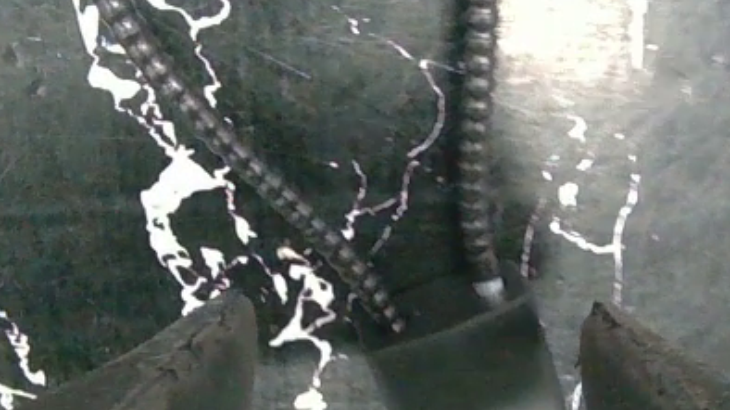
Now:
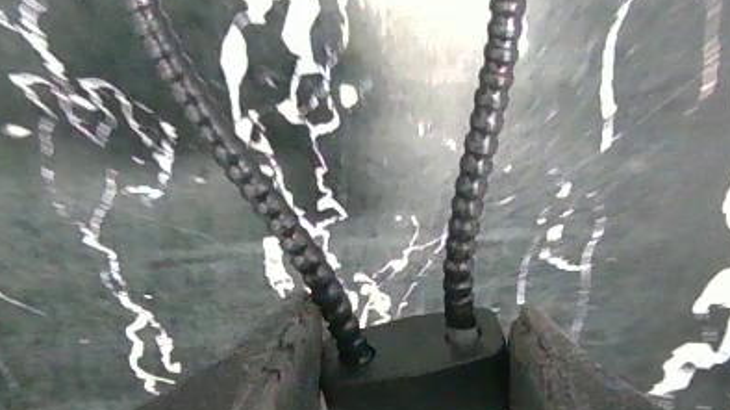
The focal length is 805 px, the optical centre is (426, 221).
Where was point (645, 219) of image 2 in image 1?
[703, 176]
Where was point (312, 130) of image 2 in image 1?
[190, 23]
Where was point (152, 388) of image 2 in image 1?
[11, 405]
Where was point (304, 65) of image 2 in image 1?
out of view
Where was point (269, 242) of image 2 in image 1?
[150, 196]
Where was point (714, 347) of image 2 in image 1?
out of view
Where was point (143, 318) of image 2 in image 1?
out of view
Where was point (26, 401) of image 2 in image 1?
out of view
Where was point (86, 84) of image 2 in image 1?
out of view
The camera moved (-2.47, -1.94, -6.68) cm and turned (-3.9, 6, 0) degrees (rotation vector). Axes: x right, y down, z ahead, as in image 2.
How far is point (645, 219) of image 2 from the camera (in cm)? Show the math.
Same point in image 1: (703, 176)
Lens distortion: small
Without the rotation = (703, 176) rotated by (3.9, -6, 0) degrees = (613, 123)
Parallax in y = 123 − 219 = -96 px
Pixels from centre = 123 − 221 = -98 px
Depth = (focal length × move down − pixels from centre × move ahead) ÷ parallax = (805 × (-1.94) − (-98) × (-6.68)) ÷ (-96) = (-1561.7 − 654.64) ÷ (-96) = -2216.34 ÷ (-96) = 23.1 cm
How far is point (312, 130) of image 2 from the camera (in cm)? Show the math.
Same point in image 1: (190, 23)
Lens distortion: small
Without the rotation = (190, 23) rotated by (3.9, -6, 0) degrees = (89, -45)
Parallax in x = 89 − 312 = -223 px
Pixels from centre = 89 − 426 = -337 px
Depth = (focal length × move right − pixels from centre × move ahead) ÷ parallax = (805 × (-2.47) − (-337) × (-6.68)) ÷ (-223) = (-1988.35 − 2251.16) ÷ (-223) = -4239.51 ÷ (-223) = 19.0 cm
